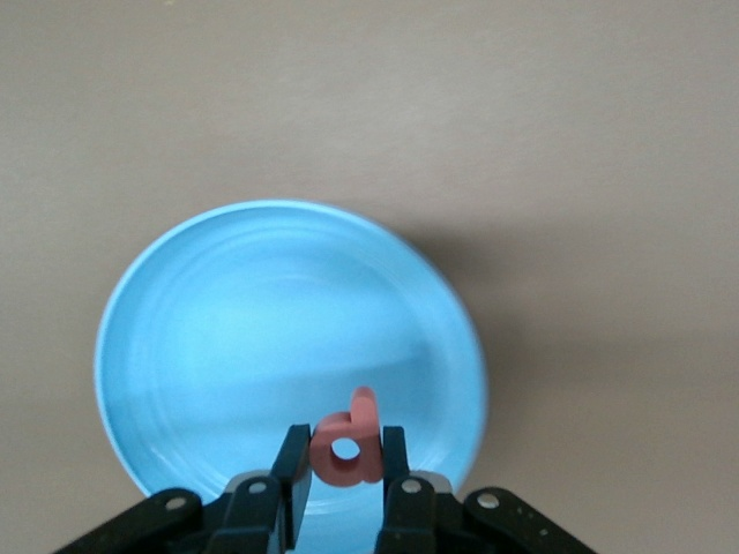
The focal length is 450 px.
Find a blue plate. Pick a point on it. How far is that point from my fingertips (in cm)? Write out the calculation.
Where the fingertips would meet: at (345, 451), depth ≈ 16.4 cm
Blue plate: at (245, 326), depth ≈ 24.3 cm
Ahead = object depth − fingertip depth = 24.3 − 16.4 = 7.9 cm
Right of the fingertips ≈ -5.9 cm
Down from the fingertips ≈ -3.8 cm
Distance = √(ahead² + right² + down²) = √(7.9² + (-5.9)² + (-3.8)²) = 10.6 cm
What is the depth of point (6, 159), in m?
0.238
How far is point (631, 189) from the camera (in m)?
0.222
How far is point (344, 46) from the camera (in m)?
0.217
